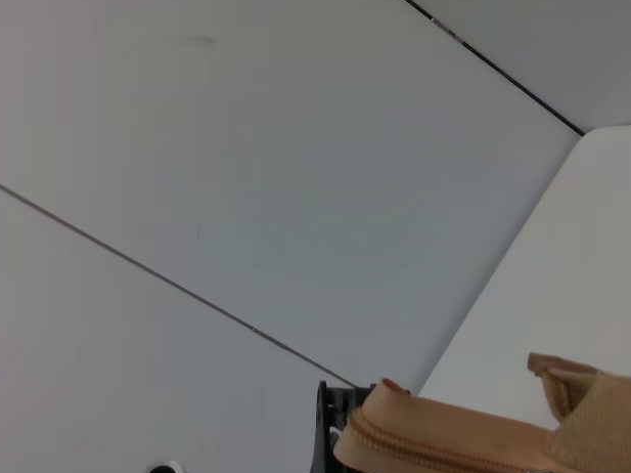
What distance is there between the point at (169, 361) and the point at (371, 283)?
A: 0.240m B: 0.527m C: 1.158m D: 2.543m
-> A
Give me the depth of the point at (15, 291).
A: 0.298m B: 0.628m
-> B
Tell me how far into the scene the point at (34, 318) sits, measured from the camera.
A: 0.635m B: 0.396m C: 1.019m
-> A
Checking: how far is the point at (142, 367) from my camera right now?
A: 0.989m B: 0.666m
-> B
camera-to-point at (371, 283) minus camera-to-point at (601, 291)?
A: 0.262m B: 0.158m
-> B
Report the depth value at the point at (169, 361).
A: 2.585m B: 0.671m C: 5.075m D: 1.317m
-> B
